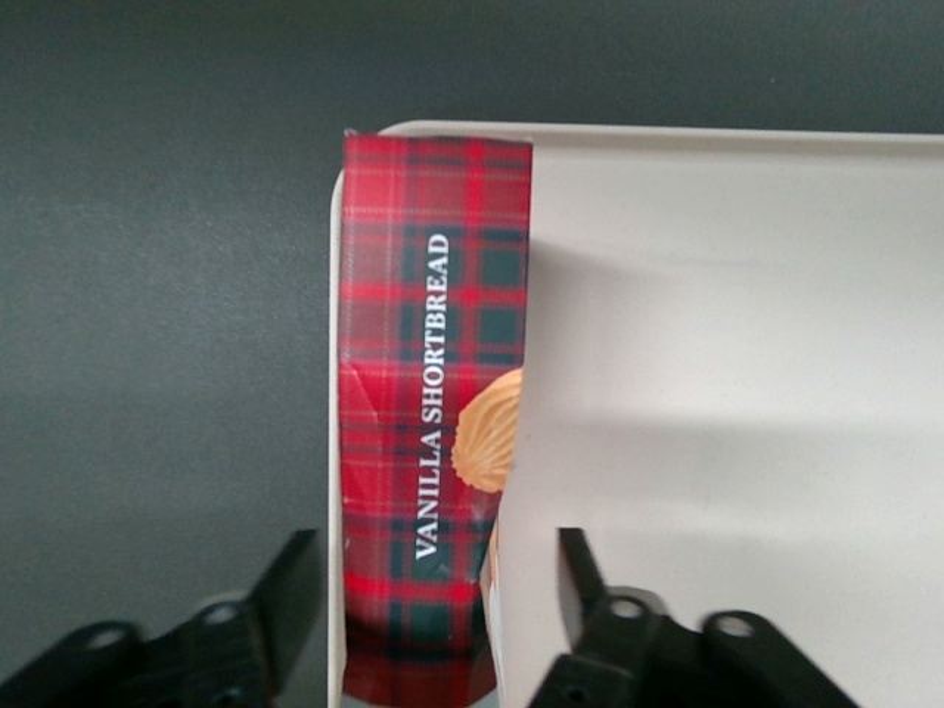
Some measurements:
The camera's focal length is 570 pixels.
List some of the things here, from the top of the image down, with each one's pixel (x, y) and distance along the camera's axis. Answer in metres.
- red plaid shortbread box: [434, 239]; 0.119 m
- white plastic tray: [735, 382]; 0.226 m

